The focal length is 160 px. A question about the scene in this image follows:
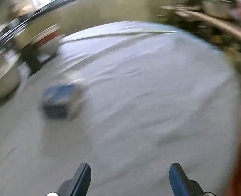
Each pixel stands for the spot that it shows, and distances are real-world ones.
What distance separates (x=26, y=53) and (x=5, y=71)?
0.101 metres

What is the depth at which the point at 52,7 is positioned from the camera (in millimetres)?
1270

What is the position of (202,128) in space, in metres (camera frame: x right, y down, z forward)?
(0.128, 0.045, 0.216)

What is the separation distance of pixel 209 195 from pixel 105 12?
64.52 inches

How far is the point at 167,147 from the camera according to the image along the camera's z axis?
0.211m

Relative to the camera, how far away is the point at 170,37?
0.459 m

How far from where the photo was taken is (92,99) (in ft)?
1.058

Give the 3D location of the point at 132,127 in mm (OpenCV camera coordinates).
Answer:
(20, 48, 251)

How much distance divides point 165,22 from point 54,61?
4.402 ft

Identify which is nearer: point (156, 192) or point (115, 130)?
point (156, 192)

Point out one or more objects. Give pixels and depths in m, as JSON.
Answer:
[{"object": "metal pot", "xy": [1, 79], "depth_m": 0.417}, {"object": "small blue-and-white carton", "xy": [61, 101], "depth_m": 0.283}, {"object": "pale cloth", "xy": [129, 104], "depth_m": 0.290}]

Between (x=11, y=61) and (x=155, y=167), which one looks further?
(x=11, y=61)

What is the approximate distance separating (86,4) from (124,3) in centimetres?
36.7

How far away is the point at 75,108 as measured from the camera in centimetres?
30.6

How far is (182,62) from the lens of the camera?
0.353 meters

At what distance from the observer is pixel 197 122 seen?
0.226 metres

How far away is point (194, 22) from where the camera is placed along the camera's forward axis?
106.2 cm
